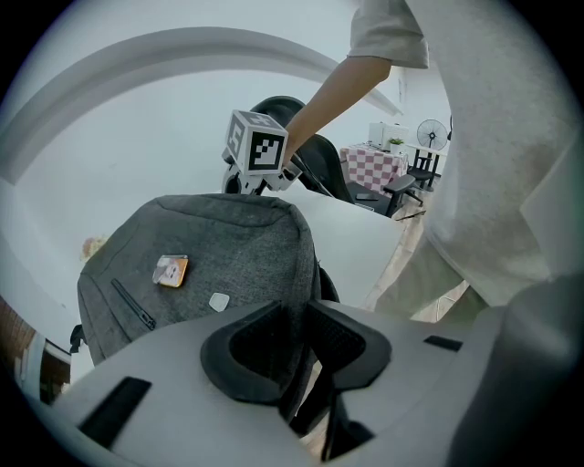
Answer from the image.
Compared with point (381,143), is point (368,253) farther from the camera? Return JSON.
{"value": false}
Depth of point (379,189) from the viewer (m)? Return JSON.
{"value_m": 1.12}
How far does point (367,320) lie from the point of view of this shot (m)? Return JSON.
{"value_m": 0.07}
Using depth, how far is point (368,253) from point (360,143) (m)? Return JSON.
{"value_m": 1.62}
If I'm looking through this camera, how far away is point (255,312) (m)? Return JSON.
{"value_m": 0.08}
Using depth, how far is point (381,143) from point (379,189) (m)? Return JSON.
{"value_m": 0.42}
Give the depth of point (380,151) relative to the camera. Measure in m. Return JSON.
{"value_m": 0.98}
